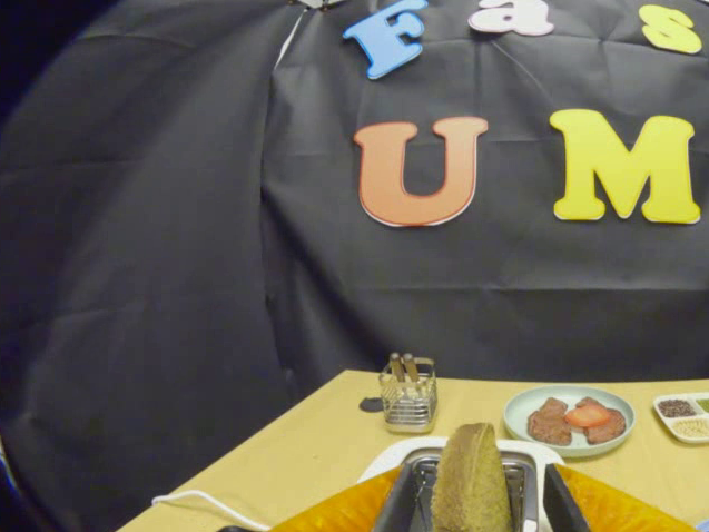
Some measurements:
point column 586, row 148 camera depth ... 26 in
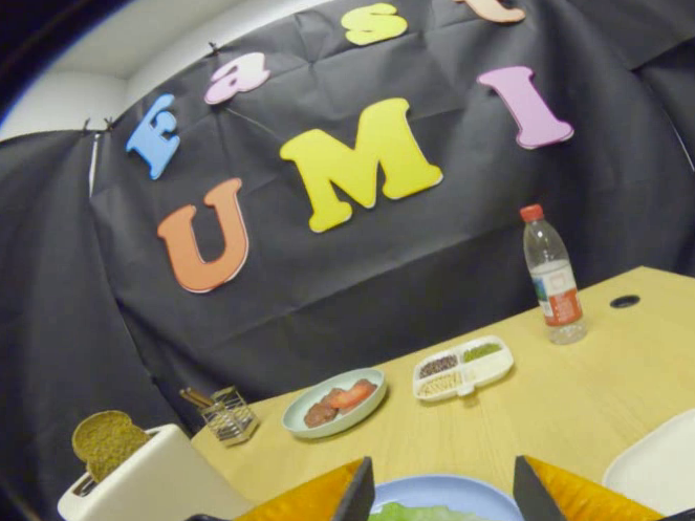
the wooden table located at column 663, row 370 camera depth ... 9 in
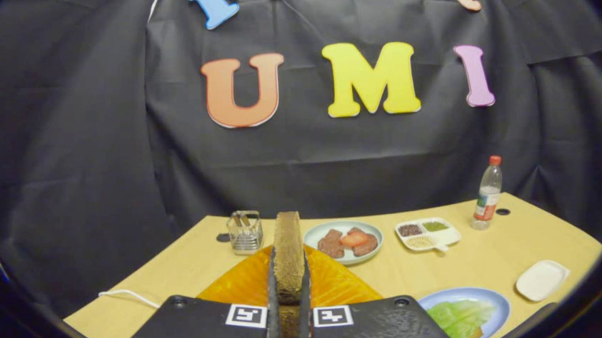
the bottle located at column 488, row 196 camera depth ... 18 in
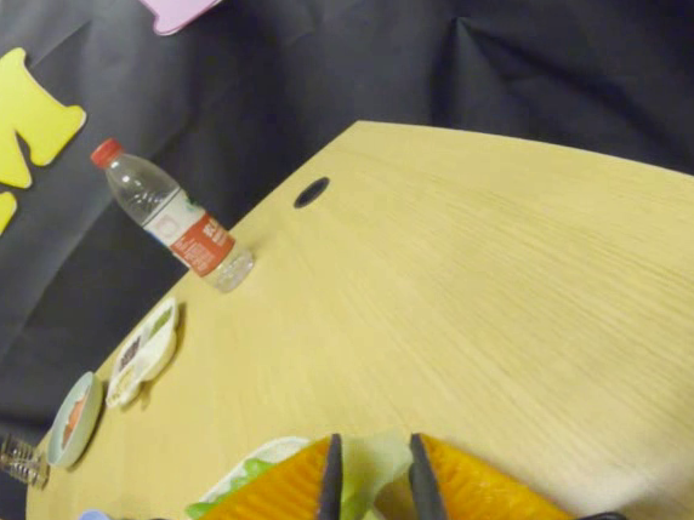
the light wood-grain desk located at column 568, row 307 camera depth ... 6 in
